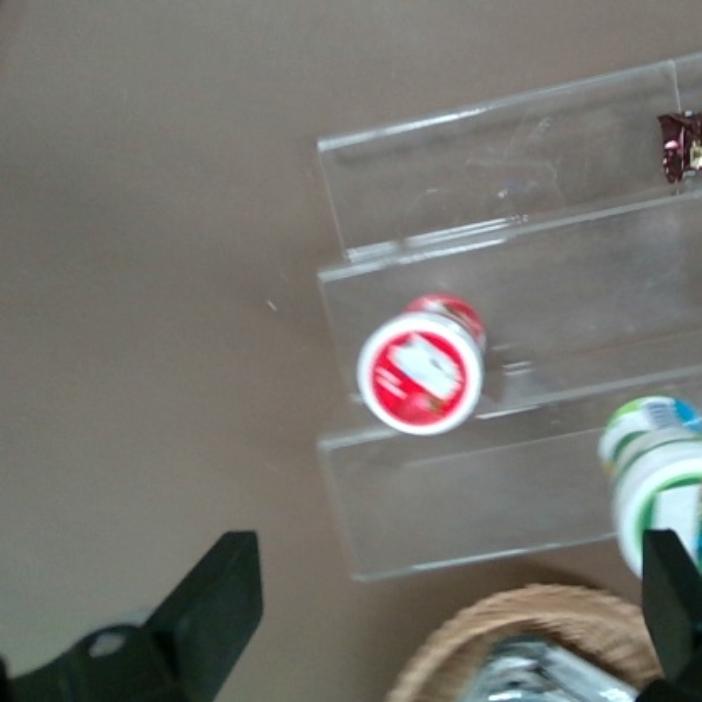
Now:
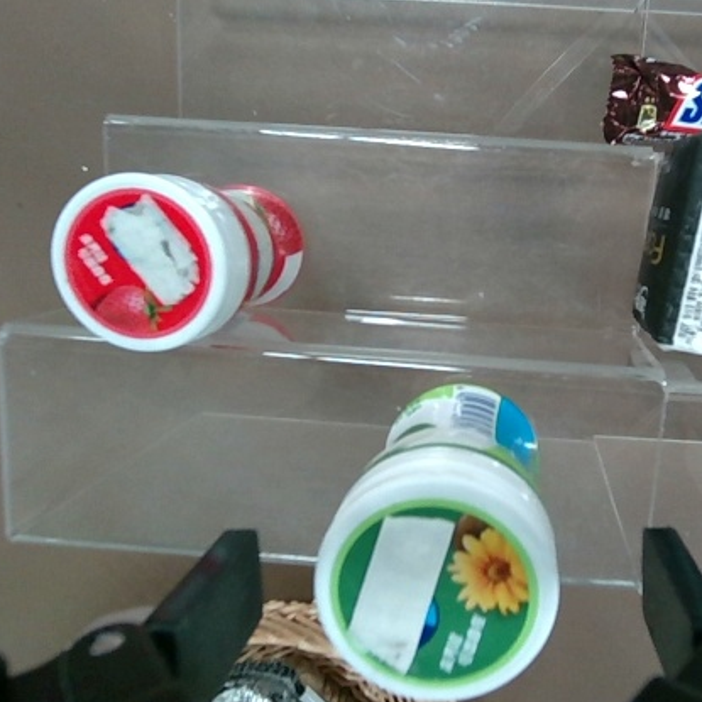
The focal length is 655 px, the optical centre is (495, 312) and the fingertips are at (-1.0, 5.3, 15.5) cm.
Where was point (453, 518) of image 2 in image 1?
[697, 483]
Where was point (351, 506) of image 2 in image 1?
[633, 493]
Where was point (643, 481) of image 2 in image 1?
out of view
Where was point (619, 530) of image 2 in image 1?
out of view
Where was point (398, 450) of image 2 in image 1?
[640, 453]
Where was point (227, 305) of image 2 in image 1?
[480, 388]
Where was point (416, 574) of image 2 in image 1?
[683, 520]
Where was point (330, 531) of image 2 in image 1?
[623, 510]
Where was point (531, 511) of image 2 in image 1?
out of view
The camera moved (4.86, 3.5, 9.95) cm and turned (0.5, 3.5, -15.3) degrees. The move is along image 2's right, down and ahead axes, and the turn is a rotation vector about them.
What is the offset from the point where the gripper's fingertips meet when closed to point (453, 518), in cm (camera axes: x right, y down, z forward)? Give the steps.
Match in image 1: (697, 483)
Lens distortion: small
Corrected for the turn = (697, 483) rotated by (-0.5, -3.5, 15.3) degrees = (603, 528)
Disparity in x = 603 - 453 = 150 px
Pixels from centre = 603 - 495 = 108 px
Depth = (focal length · move right - pixels from centre · move ahead) / disparity = (655 · 4.86 - 108 · 9.95) / 150 = (3183.3 - 1074.6) / 150 = 2108.7 / 150 = 14.1 cm
Right of the camera = (x - centre x) · depth / focal length = (453 - 495) · 14.1 / 655 = -0.9 cm
Down from the camera = (y - centre y) · depth / focal length = (518 - 312) · 14.1 / 655 = 4.4 cm
From the fingertips = (right, down, depth) - fingertips = (-0.9, 4.4, 14.1) - (-1.0, 5.3, 15.5) = (0.1, -0.9, -1.4) cm
If I closed now, would that point be between the fingertips? maybe
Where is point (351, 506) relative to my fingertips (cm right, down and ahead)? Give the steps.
Match in image 1: (633, 493)
Lens distortion: small
Corrected for the turn = (633, 493) rotated by (-0.5, -3.5, 15.3) degrees = (540, 522)
Disparity in x = 540 - 351 = 189 px
Pixels from centre = 540 - 495 = 45 px
Depth = (focal length · move right - pixels from centre · move ahead) / disparity = (655 · 4.86 - 45 · 9.95) / 189 = (3183.3 - 447.75) / 189 = 2735.55 / 189 = 14.5 cm
Right of the camera = (x - centre x) · depth / focal length = (351 - 495) · 14.5 / 655 = -3.2 cm
Down from the camera = (y - centre y) · depth / focal length = (506 - 312) · 14.5 / 655 = 4.3 cm
From the fingertips = (right, down, depth) - fingertips = (-3.2, 4.3, 14.5) - (-1.0, 5.3, 15.5) = (-2.2, -1.0, -1.0) cm
If I closed now, would that point be between the fingertips? maybe
